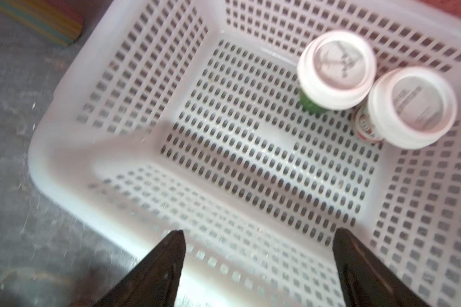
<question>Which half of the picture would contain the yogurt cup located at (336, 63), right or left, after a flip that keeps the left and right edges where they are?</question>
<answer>right</answer>
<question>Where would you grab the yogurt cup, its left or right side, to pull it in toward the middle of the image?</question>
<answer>left</answer>
